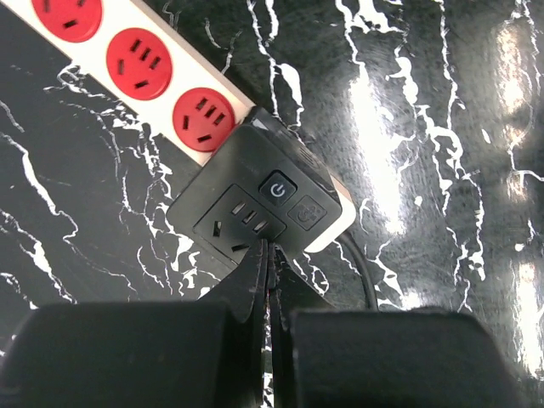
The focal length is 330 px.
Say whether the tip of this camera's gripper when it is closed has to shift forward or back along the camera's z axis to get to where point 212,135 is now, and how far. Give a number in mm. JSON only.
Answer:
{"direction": "forward", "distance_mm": 43}

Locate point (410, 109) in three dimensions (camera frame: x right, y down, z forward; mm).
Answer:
(88, -63, 213)

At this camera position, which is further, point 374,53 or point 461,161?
point 461,161

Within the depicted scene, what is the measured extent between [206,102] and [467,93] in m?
0.162

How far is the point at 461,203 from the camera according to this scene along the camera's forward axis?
0.237 meters

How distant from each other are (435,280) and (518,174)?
9.8 cm

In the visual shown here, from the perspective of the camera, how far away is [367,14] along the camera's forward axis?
7.58 inches

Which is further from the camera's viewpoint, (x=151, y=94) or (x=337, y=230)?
(x=337, y=230)

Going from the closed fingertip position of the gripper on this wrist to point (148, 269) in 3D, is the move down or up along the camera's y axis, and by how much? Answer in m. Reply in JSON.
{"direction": "down", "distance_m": 0.032}

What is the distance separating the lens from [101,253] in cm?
26.3

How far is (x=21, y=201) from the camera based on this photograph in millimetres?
247

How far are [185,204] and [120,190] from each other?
12.4 centimetres

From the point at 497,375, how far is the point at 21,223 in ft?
1.022

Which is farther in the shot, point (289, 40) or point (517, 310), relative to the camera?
point (517, 310)

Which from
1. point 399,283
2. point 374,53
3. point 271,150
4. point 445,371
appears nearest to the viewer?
point 445,371

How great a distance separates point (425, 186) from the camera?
23.3 cm

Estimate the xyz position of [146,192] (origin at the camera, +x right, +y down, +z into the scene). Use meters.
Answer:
(-0.092, -0.011, 0.241)

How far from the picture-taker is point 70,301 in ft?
0.930

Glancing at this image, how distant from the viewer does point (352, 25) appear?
0.195 meters

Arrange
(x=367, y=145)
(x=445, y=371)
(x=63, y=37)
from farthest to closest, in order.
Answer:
(x=367, y=145), (x=63, y=37), (x=445, y=371)

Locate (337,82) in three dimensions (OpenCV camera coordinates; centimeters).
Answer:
(4.0, -7.8, 20.8)

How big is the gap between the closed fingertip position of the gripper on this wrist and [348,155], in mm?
108

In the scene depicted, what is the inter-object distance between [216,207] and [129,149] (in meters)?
0.121

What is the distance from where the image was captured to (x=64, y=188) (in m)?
0.242

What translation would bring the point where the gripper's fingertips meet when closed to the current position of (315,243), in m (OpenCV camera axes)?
(0.030, 0.005, 0.070)

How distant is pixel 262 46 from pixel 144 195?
5.19 inches

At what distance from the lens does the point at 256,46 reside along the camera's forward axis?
0.201 m
